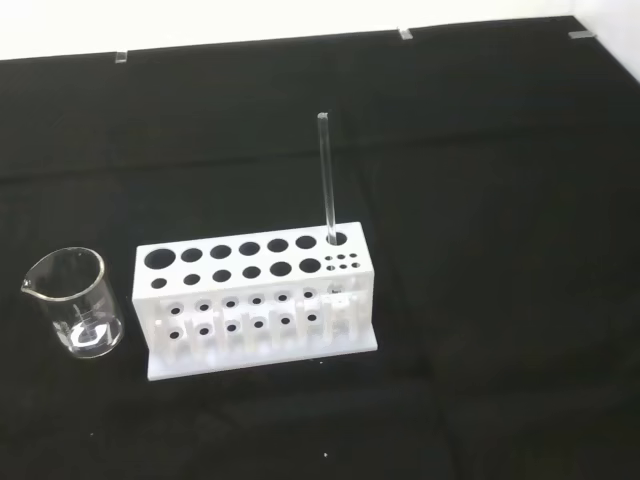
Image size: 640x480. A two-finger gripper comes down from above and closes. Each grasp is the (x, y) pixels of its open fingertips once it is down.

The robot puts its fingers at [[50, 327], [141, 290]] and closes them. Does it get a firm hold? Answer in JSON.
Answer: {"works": false, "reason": "slips"}

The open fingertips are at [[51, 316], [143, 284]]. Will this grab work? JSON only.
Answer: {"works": false, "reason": "finger_hits_object"}

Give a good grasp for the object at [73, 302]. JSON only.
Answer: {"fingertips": [[21, 311], [116, 272]]}

